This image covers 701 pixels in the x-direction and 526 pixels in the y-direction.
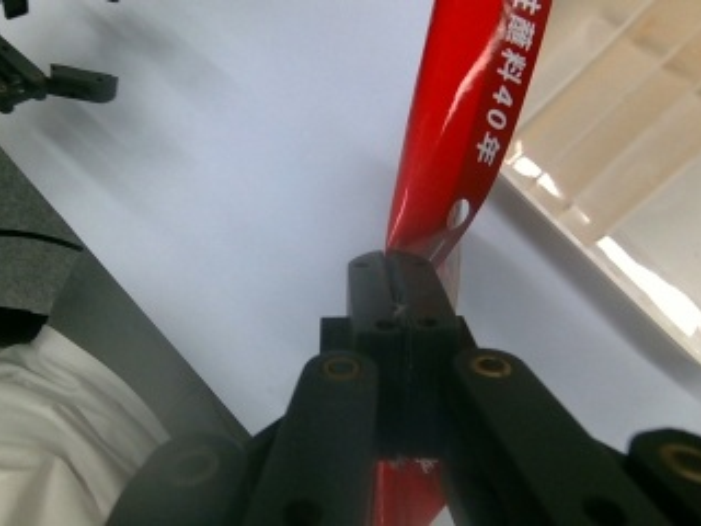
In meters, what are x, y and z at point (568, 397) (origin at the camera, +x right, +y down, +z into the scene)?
(0.144, 0.089, 0.317)

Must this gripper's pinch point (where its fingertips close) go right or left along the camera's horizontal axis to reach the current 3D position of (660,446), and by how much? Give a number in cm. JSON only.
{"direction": "right", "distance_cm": 2.9}

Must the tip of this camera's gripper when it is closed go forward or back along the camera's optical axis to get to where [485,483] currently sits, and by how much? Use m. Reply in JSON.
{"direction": "back", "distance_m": 0.052}

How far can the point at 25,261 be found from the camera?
136.2 centimetres

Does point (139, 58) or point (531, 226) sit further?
point (139, 58)

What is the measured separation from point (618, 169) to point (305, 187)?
208 mm

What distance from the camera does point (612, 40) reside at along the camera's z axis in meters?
0.265

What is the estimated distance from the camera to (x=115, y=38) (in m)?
0.408

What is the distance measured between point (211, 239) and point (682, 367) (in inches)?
13.45

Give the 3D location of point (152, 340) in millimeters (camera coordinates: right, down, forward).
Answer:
(-213, 83, 507)

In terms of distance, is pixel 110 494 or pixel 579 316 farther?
pixel 110 494

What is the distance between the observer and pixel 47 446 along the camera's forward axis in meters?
0.461

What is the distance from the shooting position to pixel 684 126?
10.16 inches

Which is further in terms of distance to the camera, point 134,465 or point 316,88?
point 134,465

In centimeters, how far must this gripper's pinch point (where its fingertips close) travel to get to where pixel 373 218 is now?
24.2

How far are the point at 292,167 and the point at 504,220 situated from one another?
162mm

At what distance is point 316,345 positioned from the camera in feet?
1.174

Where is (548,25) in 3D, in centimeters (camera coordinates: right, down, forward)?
(11.3, -13.5, 27.0)

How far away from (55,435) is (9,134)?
0.295 metres

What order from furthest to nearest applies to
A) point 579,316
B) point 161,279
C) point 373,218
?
point 161,279 → point 373,218 → point 579,316

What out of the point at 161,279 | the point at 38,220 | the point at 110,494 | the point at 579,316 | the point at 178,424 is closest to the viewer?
the point at 579,316

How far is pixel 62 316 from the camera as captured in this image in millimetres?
552

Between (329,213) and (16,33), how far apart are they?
0.352 meters

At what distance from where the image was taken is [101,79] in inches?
12.39

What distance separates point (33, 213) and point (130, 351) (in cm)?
107.1

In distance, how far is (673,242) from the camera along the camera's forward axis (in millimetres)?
302

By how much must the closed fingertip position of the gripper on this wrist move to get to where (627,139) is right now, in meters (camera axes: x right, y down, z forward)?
(0.146, -0.075, 0.150)
